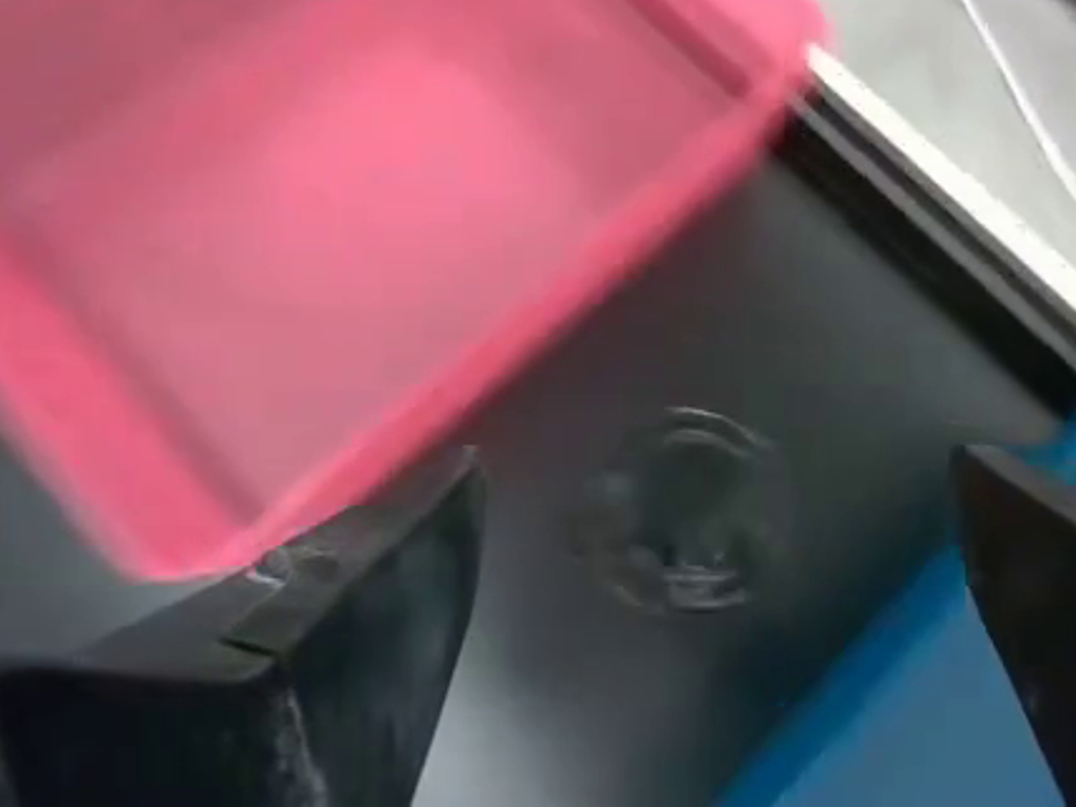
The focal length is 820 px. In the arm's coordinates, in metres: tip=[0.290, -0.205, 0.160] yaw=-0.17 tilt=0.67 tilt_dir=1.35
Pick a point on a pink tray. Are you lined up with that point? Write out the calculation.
Pink tray: pixel (287, 142)
Where the gripper would land, going straight down: (668, 557)
Offset right in the image ≈ -0.143 m
Offset up in the image ≈ 0.147 m
Image right, in the arm's axes = (cos(yaw), sin(yaw)) = (cos(-0.17), sin(-0.17)) = (0.986, -0.169)
Image up, in the arm's axes = (-sin(yaw), cos(yaw)) = (0.169, 0.986)
Move = offset right × image right + offset up × image up = -0.143 × (0.986, -0.169) + 0.147 × (0.169, 0.986) = (-0.116, 0.169) m
Goal = tip + move = (0.290, -0.205) + (-0.116, 0.169) = (0.174, -0.036) m
Length of the move = √((-0.116)² + 0.169²) = 0.205 m
Lined up (within 0.02 m)? 0.205 ≥ 0.02, so no
